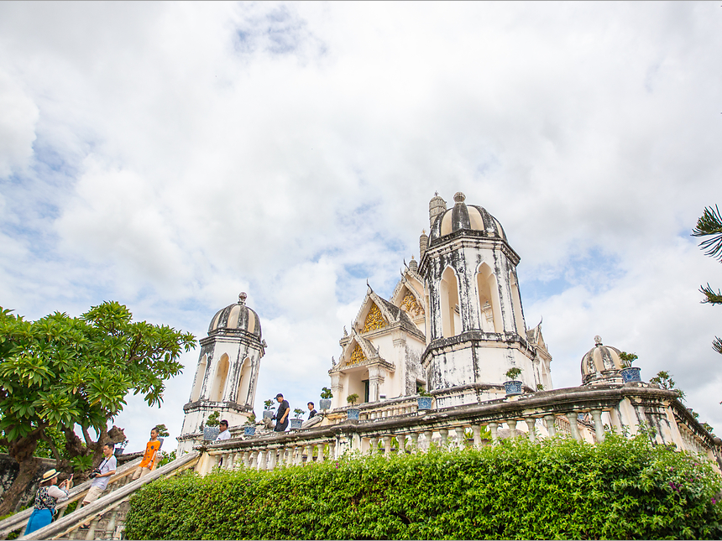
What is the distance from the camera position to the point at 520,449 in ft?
16.2

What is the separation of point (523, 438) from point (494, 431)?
994 mm

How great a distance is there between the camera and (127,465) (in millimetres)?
11659

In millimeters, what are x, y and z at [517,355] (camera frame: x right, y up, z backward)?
(4558, -2462, -12777)

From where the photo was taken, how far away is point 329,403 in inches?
614

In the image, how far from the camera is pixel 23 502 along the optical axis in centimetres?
1117

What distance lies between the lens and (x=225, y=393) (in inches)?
879

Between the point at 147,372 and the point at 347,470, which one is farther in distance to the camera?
the point at 147,372

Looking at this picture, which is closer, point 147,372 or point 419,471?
point 419,471

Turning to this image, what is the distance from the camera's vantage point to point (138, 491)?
30.1 ft

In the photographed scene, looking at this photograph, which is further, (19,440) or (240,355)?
(240,355)

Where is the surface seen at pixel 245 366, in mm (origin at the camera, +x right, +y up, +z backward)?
(-6011, -5052, -23453)

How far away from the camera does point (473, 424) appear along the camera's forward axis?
20.9 feet

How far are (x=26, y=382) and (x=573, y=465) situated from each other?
1102 cm

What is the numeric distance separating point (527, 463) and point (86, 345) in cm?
1062

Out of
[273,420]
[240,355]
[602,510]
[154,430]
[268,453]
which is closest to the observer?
[602,510]

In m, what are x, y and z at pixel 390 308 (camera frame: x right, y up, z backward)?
(1.53, -1.90, -22.37)

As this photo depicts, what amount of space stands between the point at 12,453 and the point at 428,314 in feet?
38.8

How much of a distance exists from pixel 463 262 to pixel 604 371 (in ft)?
32.1

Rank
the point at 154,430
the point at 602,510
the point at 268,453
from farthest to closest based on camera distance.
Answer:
the point at 154,430, the point at 268,453, the point at 602,510

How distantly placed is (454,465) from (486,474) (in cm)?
38

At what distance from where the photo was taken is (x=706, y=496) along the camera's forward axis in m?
3.86

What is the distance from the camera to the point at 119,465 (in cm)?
1470
